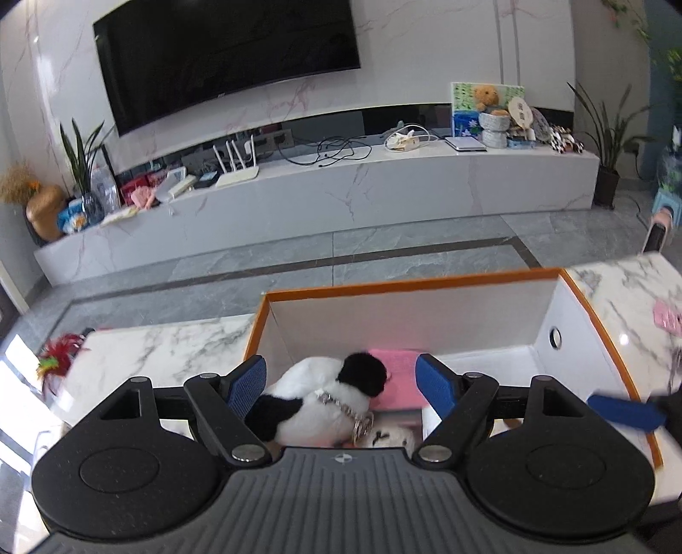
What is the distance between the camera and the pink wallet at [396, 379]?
The camera is separated from the pink wallet at [396, 379] by 28 centimeters.
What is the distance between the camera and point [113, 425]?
The camera is separated from point [113, 425] by 6 centimeters.
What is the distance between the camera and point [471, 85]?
The camera is separated from point [471, 85] by 117 centimeters.
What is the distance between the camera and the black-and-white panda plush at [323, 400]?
The camera is separated from the black-and-white panda plush at [323, 400] by 21 centimeters.
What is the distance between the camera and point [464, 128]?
The camera is separated from point [464, 128] by 132 centimeters.
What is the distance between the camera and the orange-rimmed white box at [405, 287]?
The camera is separated from the orange-rimmed white box at [405, 287] by 28 centimeters.
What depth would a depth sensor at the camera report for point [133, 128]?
Looking through the camera, point [133, 128] is about 116 centimeters away.
